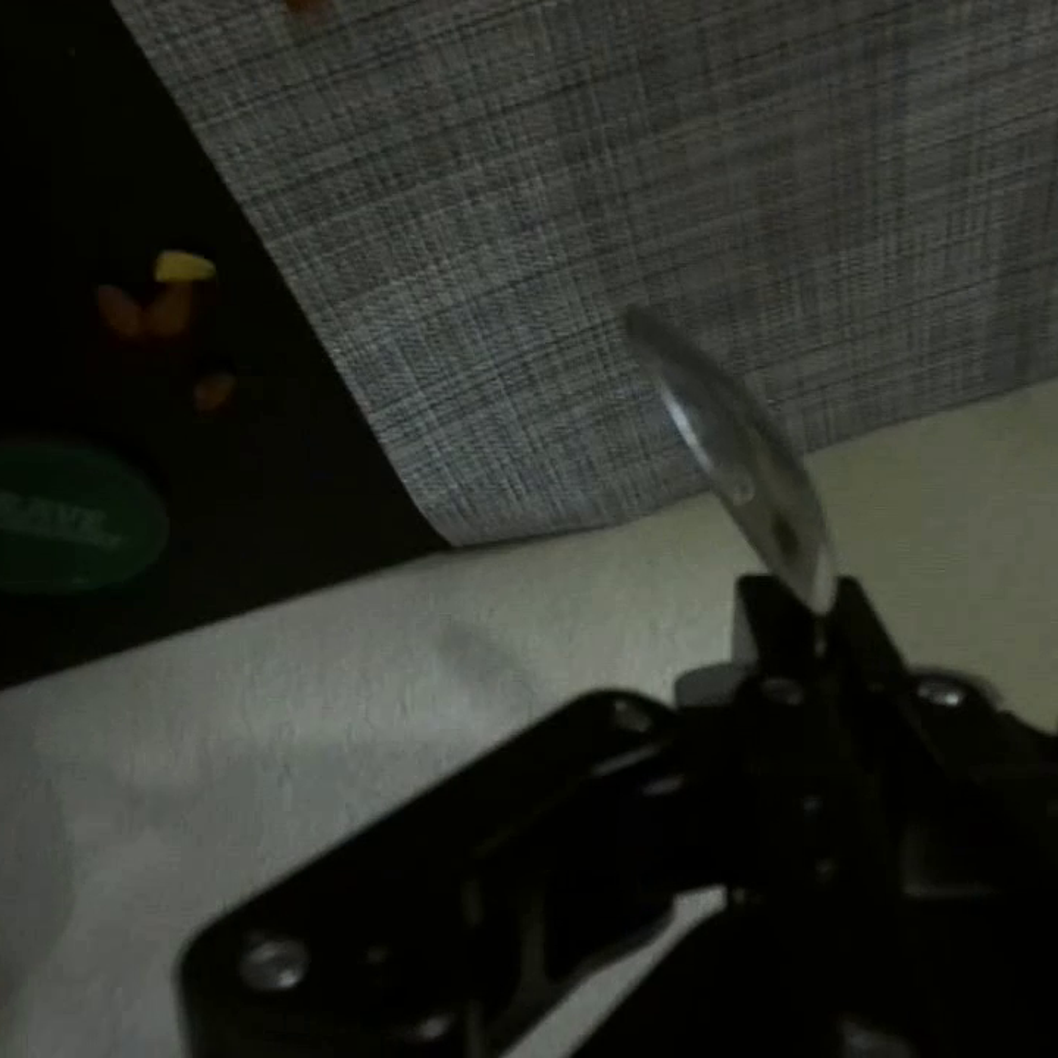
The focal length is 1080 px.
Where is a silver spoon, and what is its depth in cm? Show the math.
Pixel: (741, 460)
Edges: (705, 473), (781, 429)
Size in pixels = sqrt((781 - 705)**2 + (473 - 429)**2) = 88 px
Actual size ~ 1.3 cm
Distance from the camera = focal length * actual size / size in pixels = 1080 * 1.3 / 88 = 16.0 cm
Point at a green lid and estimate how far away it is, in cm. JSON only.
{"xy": [30, 515], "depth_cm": 39.3}
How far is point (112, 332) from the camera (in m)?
0.333
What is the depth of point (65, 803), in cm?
46.0
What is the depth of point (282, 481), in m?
0.407
